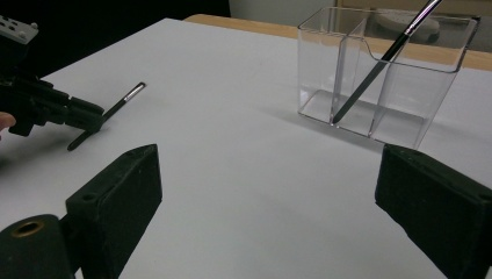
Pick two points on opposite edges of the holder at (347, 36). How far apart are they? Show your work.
Physical size ~ 12.5 cm
Edges: (299, 67), (451, 84)
Size in the image = sqrt((451 - 299)**2 + (84 - 67)**2) = 153 px
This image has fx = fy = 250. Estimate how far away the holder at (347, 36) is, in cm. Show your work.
Depth = focal length * physical size / size in the image = 250 * 12.5 / 153 = 20.4 cm
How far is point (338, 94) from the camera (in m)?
0.25
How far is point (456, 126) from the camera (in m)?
0.25
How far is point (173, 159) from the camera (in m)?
0.28
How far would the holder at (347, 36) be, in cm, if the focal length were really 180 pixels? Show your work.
Depth = focal length * physical size / size in the image = 180 * 12.5 / 153 = 14.7 cm
